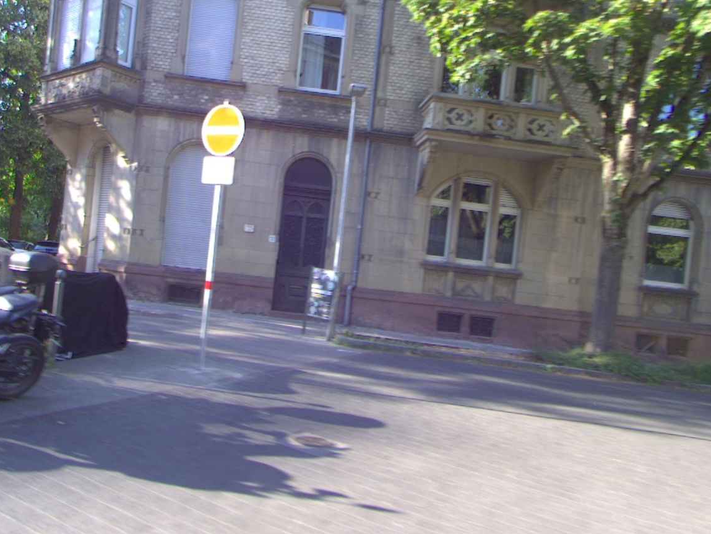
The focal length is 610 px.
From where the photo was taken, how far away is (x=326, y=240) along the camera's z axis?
15.0m

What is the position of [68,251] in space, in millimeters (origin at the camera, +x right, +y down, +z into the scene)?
(-7765, -414, 15976)

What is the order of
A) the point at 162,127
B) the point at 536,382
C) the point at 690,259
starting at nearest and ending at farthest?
the point at 536,382 → the point at 162,127 → the point at 690,259

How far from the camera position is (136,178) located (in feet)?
46.7

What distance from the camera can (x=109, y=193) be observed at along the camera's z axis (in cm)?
1494

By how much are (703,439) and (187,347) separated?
6736 mm

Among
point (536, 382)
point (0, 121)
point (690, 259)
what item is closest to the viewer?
point (536, 382)

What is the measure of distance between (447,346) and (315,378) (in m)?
6.28

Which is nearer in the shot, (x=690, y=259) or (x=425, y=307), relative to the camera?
(x=425, y=307)

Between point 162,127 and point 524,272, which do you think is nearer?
point 162,127

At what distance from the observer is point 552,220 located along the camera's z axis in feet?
50.9

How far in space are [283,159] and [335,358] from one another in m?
6.57

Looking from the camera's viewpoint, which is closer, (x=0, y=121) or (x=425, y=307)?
(x=425, y=307)

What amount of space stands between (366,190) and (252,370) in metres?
7.74

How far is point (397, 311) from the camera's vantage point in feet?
48.9

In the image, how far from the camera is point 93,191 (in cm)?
1574

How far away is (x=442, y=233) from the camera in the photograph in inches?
621

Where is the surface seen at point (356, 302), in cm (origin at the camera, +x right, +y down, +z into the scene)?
(0, 81, 1477)

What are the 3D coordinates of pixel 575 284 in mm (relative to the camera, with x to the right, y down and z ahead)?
(5402, 431, 15609)

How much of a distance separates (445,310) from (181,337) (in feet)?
23.8

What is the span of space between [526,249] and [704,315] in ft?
16.1

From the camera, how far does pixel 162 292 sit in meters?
14.2

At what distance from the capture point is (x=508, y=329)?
15288 mm
